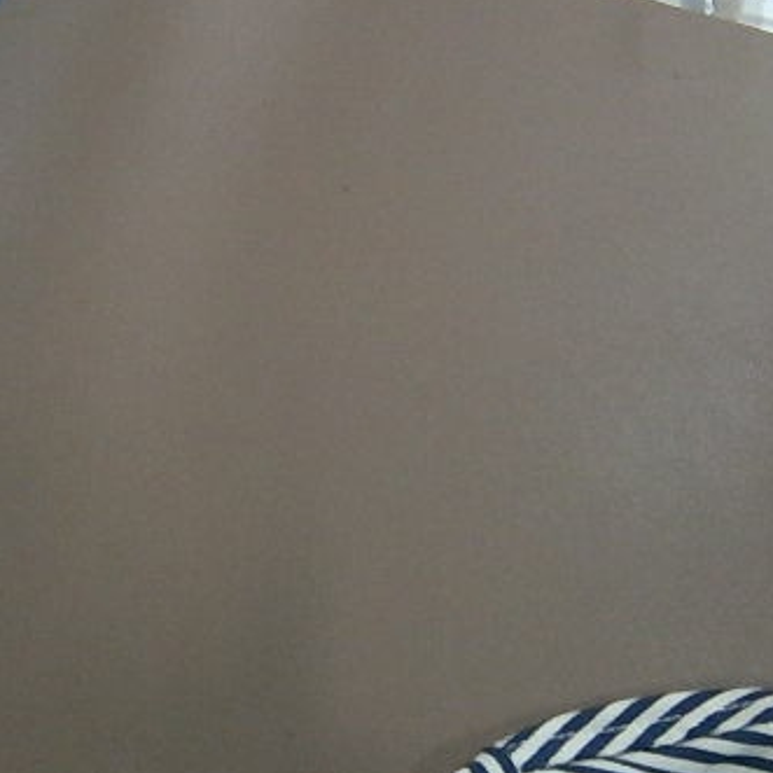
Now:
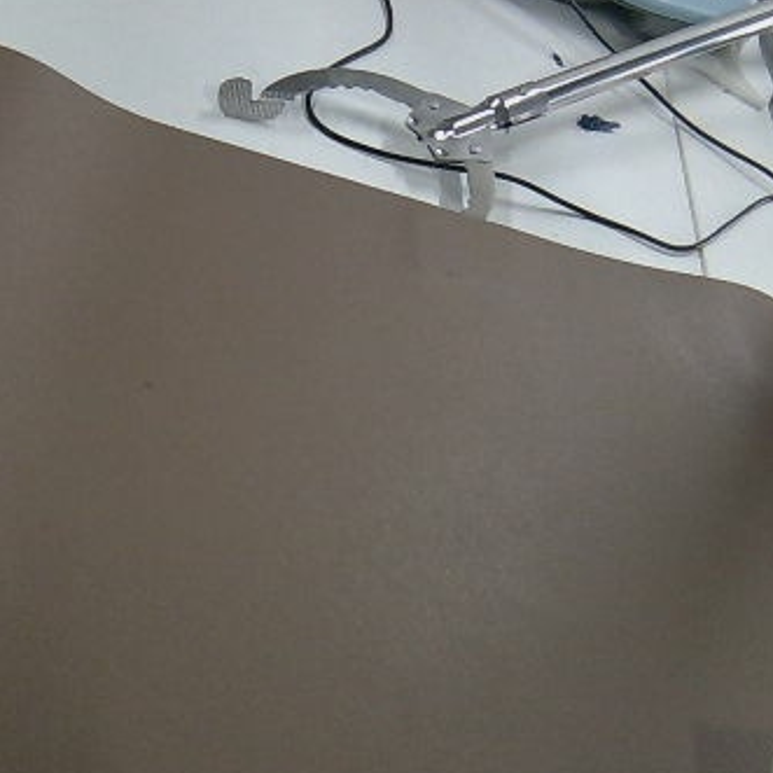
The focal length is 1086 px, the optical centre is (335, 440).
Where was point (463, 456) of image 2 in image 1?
[681, 270]
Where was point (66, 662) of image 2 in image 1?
[258, 451]
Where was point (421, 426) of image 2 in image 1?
[636, 237]
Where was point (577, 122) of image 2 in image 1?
out of view
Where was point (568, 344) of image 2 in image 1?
out of view
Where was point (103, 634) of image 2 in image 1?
[295, 427]
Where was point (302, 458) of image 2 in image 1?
[504, 267]
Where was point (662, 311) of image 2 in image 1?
out of view
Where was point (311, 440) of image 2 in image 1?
[515, 248]
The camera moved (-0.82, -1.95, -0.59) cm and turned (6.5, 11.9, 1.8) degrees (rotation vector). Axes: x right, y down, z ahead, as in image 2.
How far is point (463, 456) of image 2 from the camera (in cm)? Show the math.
Match in image 1: (681, 270)
Lens distortion: small
With the camera's turn undone = (681, 270) rotated by (-6.5, -11.9, -1.8) degrees = (439, 393)
Shift in y = 393 - 456 = -63 px
Pixels from centre = 393 - 440 = -47 px
Depth = (focal length × move down - pixels from centre × move ahead) / shift = (1086 × (-1.95) - (-47) × (-0.59)) / (-63) = (-2117.7 - 27.73) / (-63) = -2145.43 / (-63) = 34.1 cm
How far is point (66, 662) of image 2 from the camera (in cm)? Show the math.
Match in image 1: (258, 451)
Lens distortion: small
With the camera's turn undone = (258, 451) rotated by (-6.5, -11.9, -1.8) degrees = (25, 584)
Shift in y = 584 - 662 = -78 px
Pixels from centre = 584 - 440 = 144 px
Depth = (focal length × move down - pixels from centre × move ahead) / shift = (1086 × (-1.95) - 144 × (-0.59)) / (-78) = (-2117.7 - (-84.96)) / (-78) = -2032.74 / (-78) = 26.1 cm
